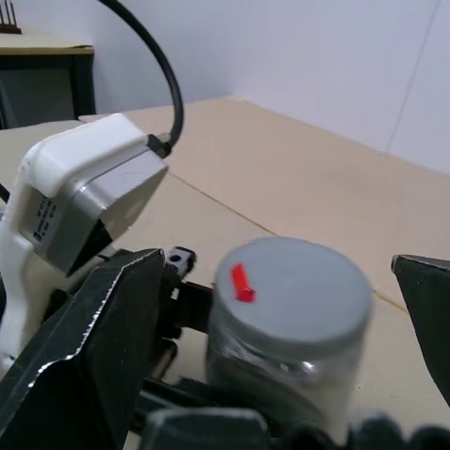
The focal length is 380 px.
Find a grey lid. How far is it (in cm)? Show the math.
Location: (288, 320)
Edges: (215, 289), (370, 308)
Span in pixels = sqrt((370 - 215)^2 + (308 - 289)^2) = 156 px
Actual span: about 5.8 cm
Depth = focal length * actual span / span in pixels = 380 * 5.8 / 156 = 14.1 cm
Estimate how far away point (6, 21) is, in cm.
105.1
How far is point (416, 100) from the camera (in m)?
0.628
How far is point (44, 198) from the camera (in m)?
0.114
